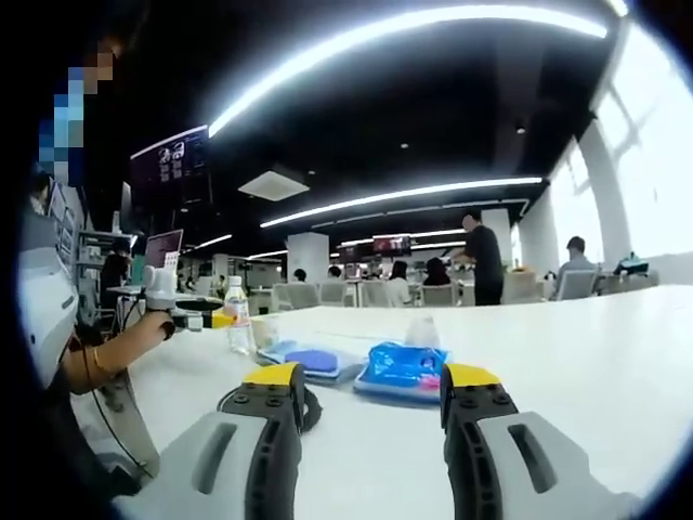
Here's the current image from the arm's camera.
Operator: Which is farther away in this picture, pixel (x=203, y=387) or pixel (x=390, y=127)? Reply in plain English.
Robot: Seen from the camera, of pixel (x=203, y=387) and pixel (x=390, y=127) the further one is pixel (x=390, y=127).
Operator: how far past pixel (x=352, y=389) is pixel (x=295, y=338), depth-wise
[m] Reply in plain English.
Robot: Depth-wise, pixel (x=295, y=338) exceeds pixel (x=352, y=389) by 0.313 m.
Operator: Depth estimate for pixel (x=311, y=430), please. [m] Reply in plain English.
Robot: Measured from the camera, pixel (x=311, y=430) is 0.194 m away.
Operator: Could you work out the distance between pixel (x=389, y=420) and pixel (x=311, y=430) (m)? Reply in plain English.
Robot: The vector from pixel (x=389, y=420) to pixel (x=311, y=430) has a length of 0.088 m.
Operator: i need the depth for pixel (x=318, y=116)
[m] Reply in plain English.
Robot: The image puts pixel (x=318, y=116) at a depth of 2.442 m.
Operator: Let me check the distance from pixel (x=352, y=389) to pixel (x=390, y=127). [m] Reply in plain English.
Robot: distance from pixel (x=352, y=389) to pixel (x=390, y=127) is roughly 3.205 m
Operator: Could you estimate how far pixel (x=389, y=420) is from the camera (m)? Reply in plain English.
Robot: From the viewpoint of this photo, pixel (x=389, y=420) is 0.217 m away.
